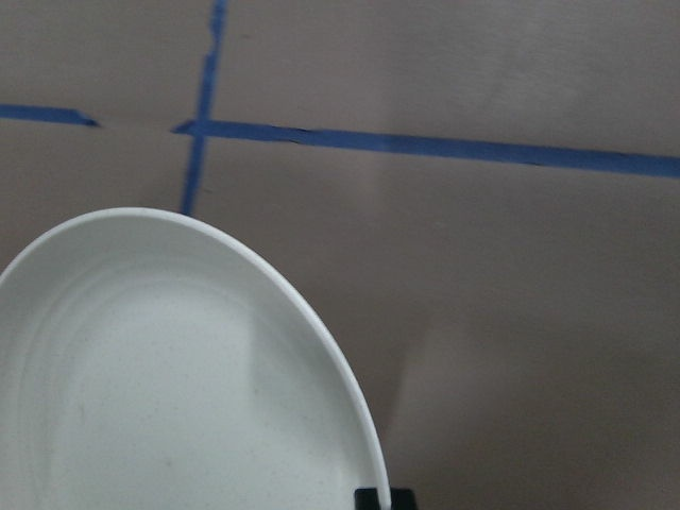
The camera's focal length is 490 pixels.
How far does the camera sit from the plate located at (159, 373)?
Roughly 195 mm
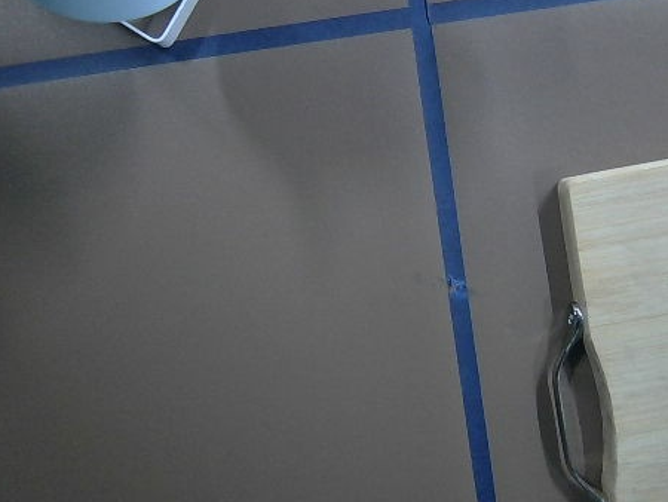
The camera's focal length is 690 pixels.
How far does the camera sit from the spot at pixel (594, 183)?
Roughly 323 mm
